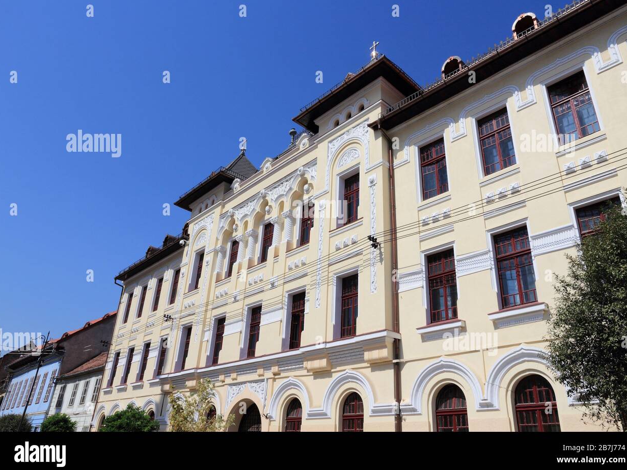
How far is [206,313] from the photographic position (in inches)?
900

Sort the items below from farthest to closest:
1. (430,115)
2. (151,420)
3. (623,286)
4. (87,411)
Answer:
(87,411) → (151,420) → (430,115) → (623,286)

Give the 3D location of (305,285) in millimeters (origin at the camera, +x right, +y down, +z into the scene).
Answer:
(-306, 2036, 17559)

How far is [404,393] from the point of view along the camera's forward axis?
12.8 m

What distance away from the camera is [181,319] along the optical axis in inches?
971

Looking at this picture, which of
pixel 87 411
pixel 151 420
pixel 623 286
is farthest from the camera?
pixel 87 411

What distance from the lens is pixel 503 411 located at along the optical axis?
34.8 ft

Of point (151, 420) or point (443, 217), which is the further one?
point (151, 420)

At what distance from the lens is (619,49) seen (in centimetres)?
1133

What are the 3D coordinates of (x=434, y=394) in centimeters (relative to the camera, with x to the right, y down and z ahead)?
(340, 448, 1226)

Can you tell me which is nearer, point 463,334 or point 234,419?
point 463,334

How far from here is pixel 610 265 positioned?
7525 mm

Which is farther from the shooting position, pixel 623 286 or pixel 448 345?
pixel 448 345

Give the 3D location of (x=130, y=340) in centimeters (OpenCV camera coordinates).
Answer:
(-1237, 711, 2978)

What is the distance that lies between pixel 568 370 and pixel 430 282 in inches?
231

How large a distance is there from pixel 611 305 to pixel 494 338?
427cm

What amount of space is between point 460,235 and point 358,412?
6.44 m

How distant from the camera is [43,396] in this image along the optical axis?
35.8 metres

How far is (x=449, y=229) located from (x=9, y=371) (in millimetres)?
52105

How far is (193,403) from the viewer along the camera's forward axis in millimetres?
17717

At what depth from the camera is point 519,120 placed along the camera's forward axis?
12.9 metres

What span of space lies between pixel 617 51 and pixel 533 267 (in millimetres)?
6059

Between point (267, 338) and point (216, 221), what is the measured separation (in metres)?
9.51
